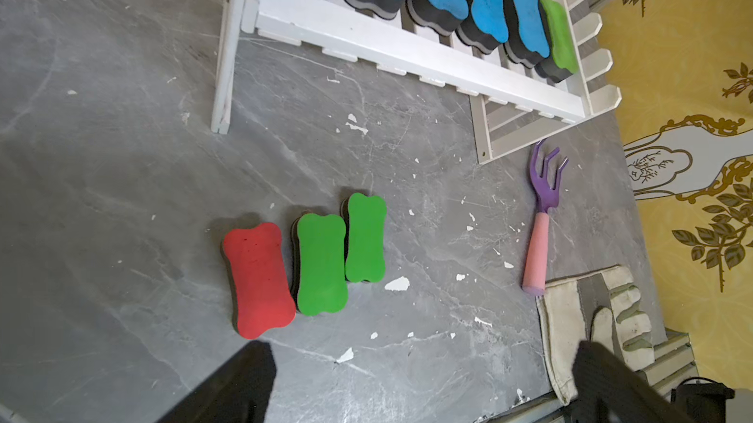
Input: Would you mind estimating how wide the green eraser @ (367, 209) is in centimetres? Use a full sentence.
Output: Side to side, the width of the green eraser @ (367, 209) is about 3.1 cm.
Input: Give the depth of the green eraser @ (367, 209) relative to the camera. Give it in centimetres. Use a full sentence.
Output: Seen from the camera, the green eraser @ (367, 209) lies at a depth of 28.7 cm.
